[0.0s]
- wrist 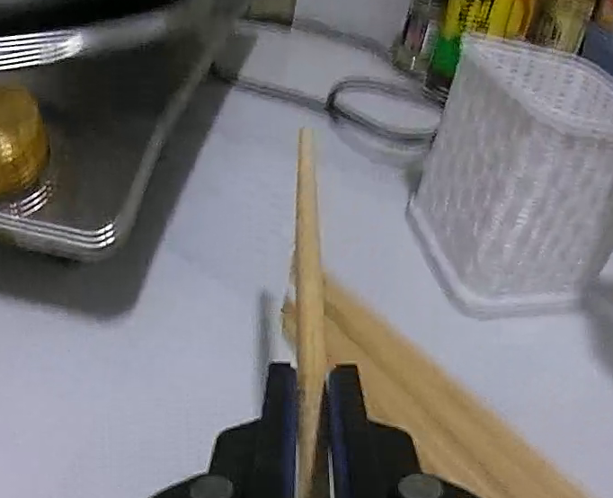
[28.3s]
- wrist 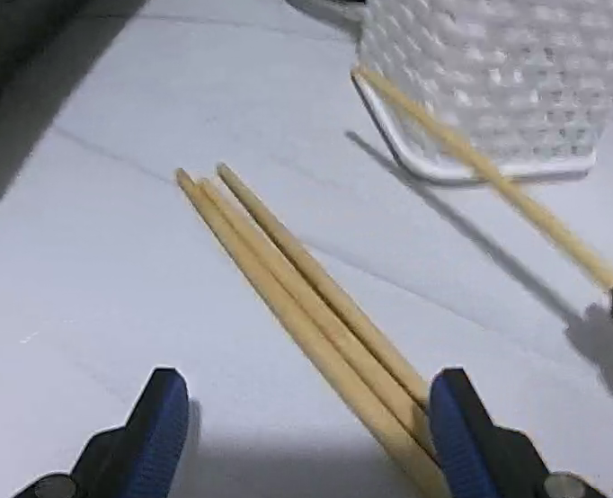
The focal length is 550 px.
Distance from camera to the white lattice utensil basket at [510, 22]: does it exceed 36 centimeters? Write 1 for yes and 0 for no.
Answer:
0
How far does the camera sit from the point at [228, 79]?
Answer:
approx. 26.0 centimeters
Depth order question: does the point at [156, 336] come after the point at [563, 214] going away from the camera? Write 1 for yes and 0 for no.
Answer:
0
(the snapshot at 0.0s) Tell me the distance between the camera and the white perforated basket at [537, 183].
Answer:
approx. 23.1 centimeters
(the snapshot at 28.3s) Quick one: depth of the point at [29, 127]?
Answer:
approx. 22.7 centimeters
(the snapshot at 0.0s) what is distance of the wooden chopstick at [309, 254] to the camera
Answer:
approx. 15.3 centimeters
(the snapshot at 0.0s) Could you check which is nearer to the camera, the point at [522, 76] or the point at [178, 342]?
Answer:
the point at [178, 342]
